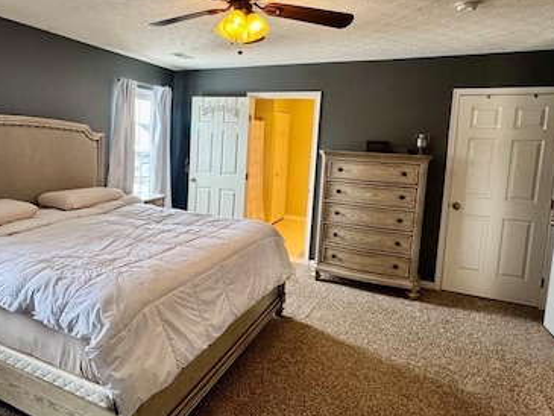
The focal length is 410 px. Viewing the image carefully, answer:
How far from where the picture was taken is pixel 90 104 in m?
3.94

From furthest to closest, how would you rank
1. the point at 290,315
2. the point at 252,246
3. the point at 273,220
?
the point at 273,220, the point at 290,315, the point at 252,246

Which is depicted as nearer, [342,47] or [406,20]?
[406,20]

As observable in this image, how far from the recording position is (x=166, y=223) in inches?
118

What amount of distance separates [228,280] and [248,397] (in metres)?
0.67

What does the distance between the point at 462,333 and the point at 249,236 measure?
195 cm

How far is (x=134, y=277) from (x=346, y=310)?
7.89 feet

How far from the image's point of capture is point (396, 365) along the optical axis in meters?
2.96

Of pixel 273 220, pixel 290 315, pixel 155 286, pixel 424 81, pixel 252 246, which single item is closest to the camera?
pixel 155 286

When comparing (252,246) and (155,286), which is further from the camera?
(252,246)

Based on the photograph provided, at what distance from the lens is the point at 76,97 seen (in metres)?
3.76

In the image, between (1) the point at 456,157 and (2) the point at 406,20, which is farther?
(1) the point at 456,157

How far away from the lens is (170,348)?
1813 millimetres

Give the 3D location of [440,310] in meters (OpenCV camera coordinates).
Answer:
(1.41, 0.90, 4.04)

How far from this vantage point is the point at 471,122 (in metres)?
4.29

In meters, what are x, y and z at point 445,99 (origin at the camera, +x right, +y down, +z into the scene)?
(1.63, -1.11, 4.33)

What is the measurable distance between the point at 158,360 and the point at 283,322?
71.2 inches

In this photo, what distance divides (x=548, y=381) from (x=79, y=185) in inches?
157

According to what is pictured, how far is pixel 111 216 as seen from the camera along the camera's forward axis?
10.5ft

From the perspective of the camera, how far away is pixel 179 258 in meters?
2.17

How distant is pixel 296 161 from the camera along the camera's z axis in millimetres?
7757

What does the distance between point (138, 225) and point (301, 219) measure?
198 inches

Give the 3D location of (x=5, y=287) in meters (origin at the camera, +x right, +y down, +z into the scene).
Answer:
(-1.29, 0.38, 1.76)
